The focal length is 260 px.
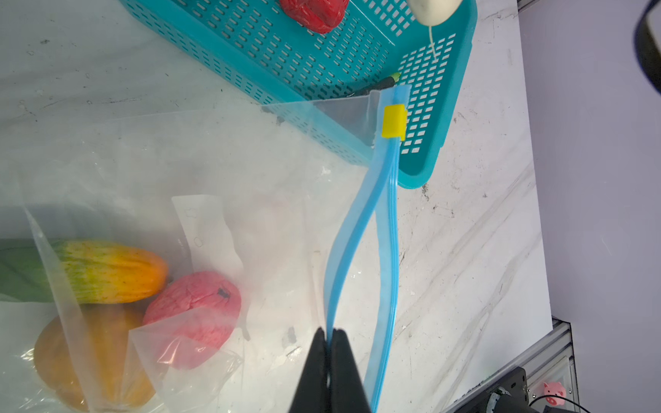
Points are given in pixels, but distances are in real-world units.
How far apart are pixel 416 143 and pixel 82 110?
316 mm

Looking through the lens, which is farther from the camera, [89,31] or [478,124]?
[478,124]

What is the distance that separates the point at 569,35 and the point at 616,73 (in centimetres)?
11.5

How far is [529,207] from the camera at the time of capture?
1.810ft

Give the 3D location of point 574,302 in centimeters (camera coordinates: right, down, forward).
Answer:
(55.6, 20.5, 58.9)

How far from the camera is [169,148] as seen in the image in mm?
249

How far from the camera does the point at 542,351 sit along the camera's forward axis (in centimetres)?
55.4

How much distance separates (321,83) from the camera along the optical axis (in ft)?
1.065

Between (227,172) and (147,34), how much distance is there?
141 mm

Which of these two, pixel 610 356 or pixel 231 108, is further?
pixel 610 356

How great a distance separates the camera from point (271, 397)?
287mm

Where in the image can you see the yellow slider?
(394, 122)

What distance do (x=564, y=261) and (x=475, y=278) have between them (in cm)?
30.5

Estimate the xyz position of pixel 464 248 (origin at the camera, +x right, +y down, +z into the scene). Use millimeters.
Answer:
(233, 68, 448)

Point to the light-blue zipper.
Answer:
[389,220]

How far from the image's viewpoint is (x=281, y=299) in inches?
11.63

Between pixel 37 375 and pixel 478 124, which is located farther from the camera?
pixel 478 124

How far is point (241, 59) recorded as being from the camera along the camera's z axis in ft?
0.598

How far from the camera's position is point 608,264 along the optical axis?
0.531 m
